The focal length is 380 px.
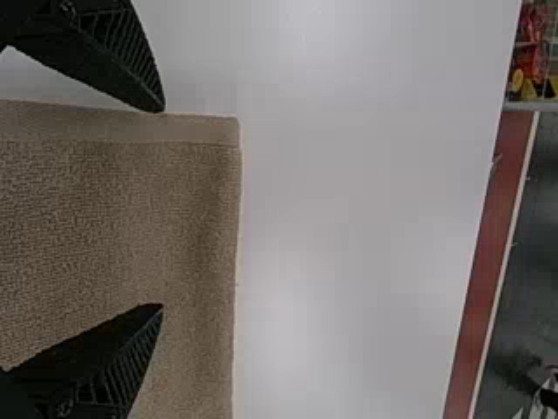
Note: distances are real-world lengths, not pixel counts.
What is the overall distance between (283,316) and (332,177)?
119 mm

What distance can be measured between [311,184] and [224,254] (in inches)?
3.41

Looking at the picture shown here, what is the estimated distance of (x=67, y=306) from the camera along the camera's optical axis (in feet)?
0.691

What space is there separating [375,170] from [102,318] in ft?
0.781

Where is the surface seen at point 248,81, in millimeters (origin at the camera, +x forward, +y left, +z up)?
(241, 19, 81)

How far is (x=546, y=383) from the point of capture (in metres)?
4.426

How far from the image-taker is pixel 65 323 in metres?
0.213

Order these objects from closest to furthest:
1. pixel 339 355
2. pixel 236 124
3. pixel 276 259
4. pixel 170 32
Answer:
pixel 170 32 < pixel 236 124 < pixel 276 259 < pixel 339 355

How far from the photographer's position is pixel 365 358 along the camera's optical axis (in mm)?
392

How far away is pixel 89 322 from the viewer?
0.220 meters

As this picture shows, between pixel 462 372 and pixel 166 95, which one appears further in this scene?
pixel 462 372

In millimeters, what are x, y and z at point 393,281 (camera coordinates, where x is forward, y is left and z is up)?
(392, -121, -77)

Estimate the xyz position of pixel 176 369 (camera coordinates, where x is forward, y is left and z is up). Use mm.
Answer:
(260, 68, -107)

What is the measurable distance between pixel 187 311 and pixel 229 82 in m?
0.148

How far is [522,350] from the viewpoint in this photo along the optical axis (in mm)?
3513

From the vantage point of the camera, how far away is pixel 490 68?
1.363 feet

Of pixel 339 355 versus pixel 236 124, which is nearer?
pixel 236 124

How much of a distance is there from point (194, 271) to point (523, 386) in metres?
4.855

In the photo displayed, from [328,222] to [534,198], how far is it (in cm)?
328.2

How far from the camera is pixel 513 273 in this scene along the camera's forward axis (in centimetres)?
294.6

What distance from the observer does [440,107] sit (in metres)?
0.373

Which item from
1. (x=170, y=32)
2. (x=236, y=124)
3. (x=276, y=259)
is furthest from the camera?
(x=276, y=259)
